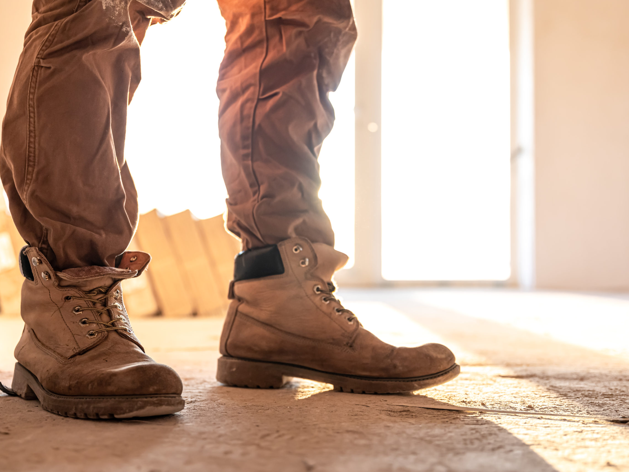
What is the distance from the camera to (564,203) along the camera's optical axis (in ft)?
13.3

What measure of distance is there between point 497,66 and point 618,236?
1589 millimetres

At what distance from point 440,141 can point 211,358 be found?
3.46m

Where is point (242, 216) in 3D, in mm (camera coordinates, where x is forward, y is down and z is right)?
(854, -30, -111)

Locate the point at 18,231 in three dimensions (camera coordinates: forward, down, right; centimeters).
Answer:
(65, -1, -35)

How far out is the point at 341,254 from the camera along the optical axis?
0.87 metres

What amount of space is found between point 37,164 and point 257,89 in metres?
0.34

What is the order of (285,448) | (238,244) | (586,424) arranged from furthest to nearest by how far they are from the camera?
(238,244)
(586,424)
(285,448)

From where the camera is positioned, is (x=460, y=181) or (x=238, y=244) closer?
(x=238, y=244)

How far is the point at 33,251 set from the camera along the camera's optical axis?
0.67 metres

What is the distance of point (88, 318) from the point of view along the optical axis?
659mm

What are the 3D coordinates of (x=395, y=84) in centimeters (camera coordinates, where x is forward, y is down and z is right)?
(425, -116, 62)

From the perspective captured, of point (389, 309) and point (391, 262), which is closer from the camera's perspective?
point (389, 309)

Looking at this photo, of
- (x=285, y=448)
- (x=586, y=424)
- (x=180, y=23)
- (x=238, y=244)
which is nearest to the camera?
(x=285, y=448)

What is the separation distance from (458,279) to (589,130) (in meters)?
1.43

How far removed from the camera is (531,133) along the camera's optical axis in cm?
411

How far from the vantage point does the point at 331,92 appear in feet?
3.09

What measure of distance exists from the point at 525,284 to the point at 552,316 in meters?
2.29

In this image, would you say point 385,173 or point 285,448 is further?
point 385,173

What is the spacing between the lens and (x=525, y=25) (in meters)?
4.22

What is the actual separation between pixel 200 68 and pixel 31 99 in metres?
3.01

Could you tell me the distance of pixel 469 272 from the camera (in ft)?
13.9

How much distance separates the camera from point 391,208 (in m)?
4.16
